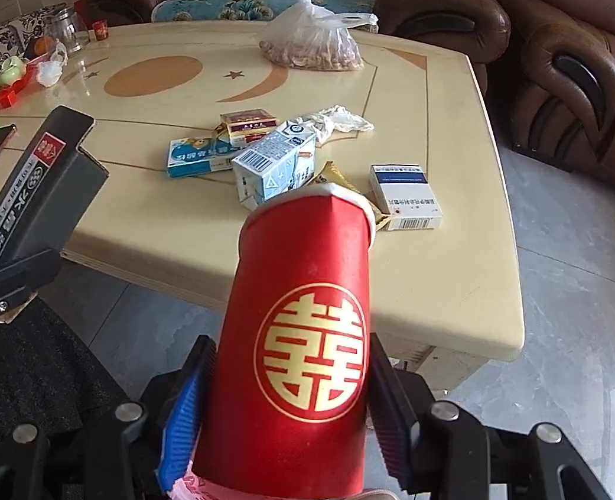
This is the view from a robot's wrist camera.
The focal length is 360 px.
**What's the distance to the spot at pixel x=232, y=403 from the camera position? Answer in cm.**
Roughly 8 centimeters.

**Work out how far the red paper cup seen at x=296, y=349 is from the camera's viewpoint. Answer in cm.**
I'd say 9 centimeters.

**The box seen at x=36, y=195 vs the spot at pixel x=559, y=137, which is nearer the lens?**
The box seen at x=36, y=195 is the nearer one.

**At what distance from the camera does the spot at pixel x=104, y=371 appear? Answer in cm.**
About 37 centimeters.

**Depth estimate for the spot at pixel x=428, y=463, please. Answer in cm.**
Roughly 6 centimeters.

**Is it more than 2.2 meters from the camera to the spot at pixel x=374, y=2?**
no

